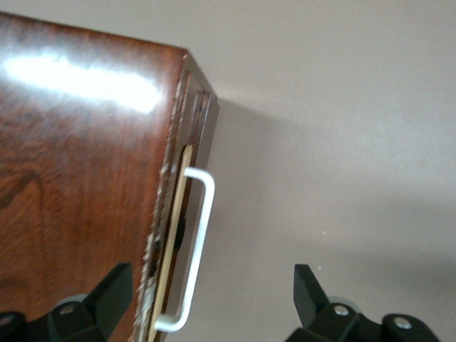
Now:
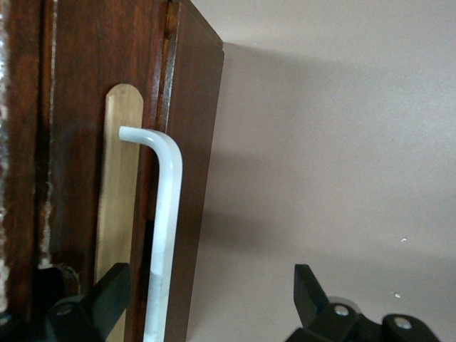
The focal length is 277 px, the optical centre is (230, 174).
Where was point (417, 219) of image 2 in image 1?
[332, 219]
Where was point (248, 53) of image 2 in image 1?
[234, 107]
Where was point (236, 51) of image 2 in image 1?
[226, 105]
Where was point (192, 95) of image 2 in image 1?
[205, 140]
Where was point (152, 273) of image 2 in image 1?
[195, 246]
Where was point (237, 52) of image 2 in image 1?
[227, 106]
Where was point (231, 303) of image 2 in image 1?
[213, 278]
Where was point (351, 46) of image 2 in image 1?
[299, 112]
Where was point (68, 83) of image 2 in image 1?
[177, 152]
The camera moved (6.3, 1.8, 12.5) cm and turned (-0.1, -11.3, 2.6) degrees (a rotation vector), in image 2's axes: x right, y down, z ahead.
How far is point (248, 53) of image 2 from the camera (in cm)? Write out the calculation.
Same point in image 1: (234, 107)
Lens distortion: small
With the camera's turn undone = (234, 107) rotated by (0.1, 11.3, -2.6) degrees = (286, 104)
Disparity in y = 104 - 53 = 51 px
Pixels from centre = 104 - 174 = -70 px
Depth = (focal length · move down - pixels from centre · move ahead) / disparity = (277 · 1.8 - (-70) · 12.5) / 51 = (498.6 - (-875)) / 51 = 1373.6 / 51 = 26.9 cm
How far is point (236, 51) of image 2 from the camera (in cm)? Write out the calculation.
Same point in image 1: (226, 105)
Lens distortion: small
With the camera's turn undone = (226, 105) rotated by (0.1, 11.3, -2.6) degrees = (278, 102)
Disparity in y = 102 - 51 = 51 px
Pixels from centre = 102 - 174 = -72 px
Depth = (focal length · move down - pixels from centre · move ahead) / disparity = (277 · 1.8 - (-72) · 12.5) / 51 = (498.6 - (-900)) / 51 = 1398.6 / 51 = 27.4 cm
